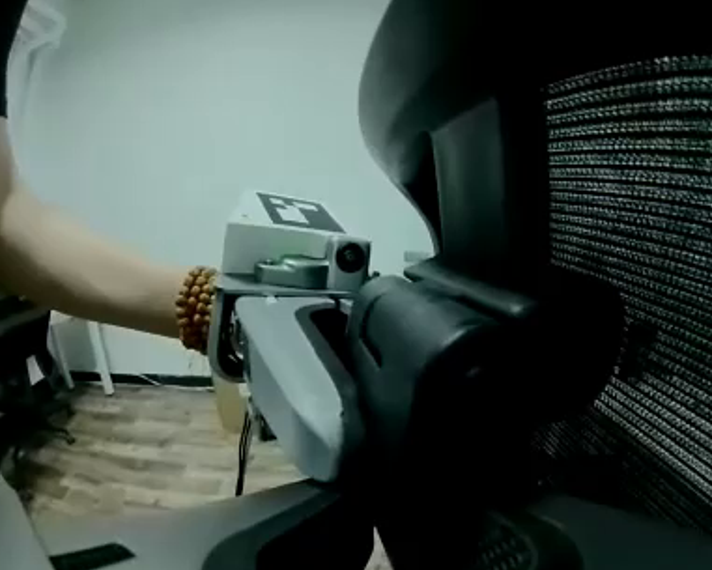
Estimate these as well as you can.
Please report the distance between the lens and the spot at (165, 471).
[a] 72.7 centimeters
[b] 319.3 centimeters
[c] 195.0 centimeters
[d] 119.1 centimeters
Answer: d
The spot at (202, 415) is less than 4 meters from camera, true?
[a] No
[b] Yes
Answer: b
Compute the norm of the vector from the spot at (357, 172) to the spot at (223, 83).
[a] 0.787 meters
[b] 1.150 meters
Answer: b
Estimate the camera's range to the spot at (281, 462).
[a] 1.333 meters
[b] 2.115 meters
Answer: a
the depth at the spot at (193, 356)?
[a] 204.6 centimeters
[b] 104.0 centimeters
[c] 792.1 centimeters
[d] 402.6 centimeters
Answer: a
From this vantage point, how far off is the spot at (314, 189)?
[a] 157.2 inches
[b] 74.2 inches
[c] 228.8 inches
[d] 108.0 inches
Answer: b
